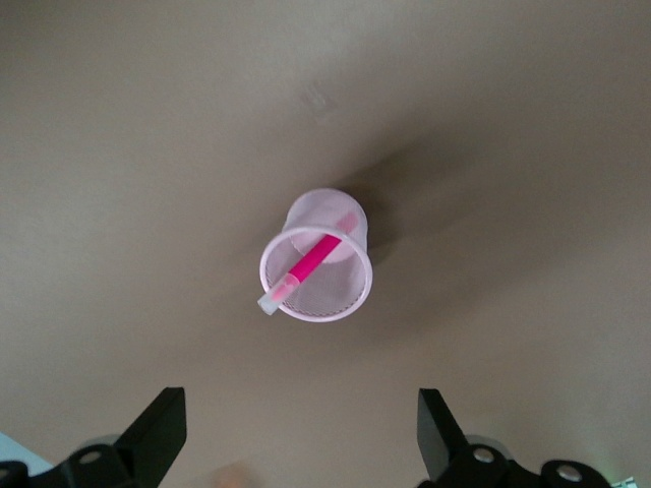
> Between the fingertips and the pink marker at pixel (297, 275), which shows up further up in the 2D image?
The pink marker at pixel (297, 275)
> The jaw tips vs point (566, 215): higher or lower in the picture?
Lower
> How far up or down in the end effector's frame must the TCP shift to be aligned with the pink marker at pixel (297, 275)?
2.6 cm up
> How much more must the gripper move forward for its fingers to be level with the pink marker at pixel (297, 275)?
Roughly 16.4 cm
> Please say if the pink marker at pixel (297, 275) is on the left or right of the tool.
Left
